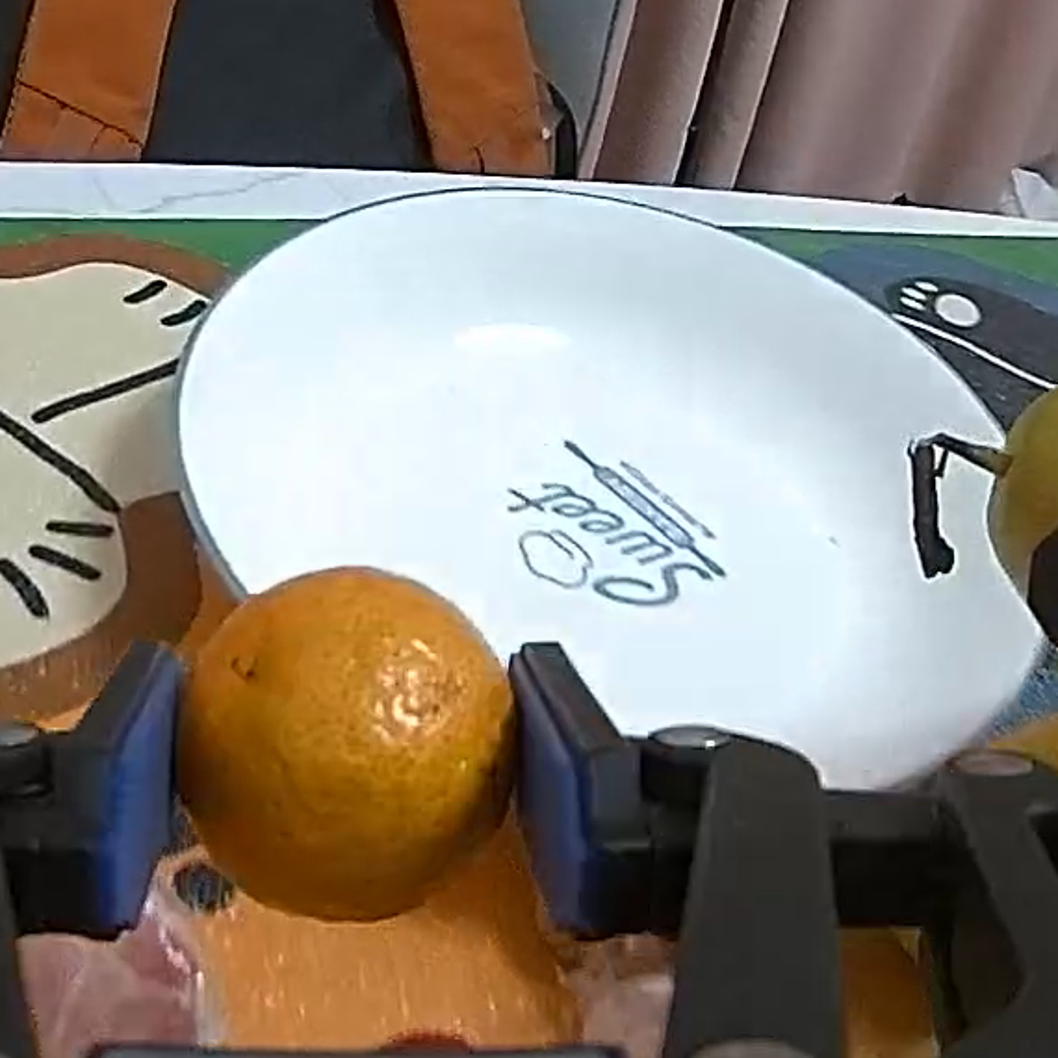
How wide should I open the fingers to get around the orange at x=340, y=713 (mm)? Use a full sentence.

A gripper closing on the orange at x=340, y=713 needs an opening of about 32 mm.

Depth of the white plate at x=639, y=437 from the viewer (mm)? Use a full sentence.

From where the picture was taken, the white plate at x=639, y=437 is about 365 mm away.

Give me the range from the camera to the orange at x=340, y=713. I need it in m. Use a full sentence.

The estimated depth of the orange at x=340, y=713 from the camera is 0.124 m.

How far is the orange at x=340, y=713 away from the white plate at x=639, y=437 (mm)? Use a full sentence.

The straight-line distance between the orange at x=340, y=713 and the white plate at x=639, y=437 is 254 mm.

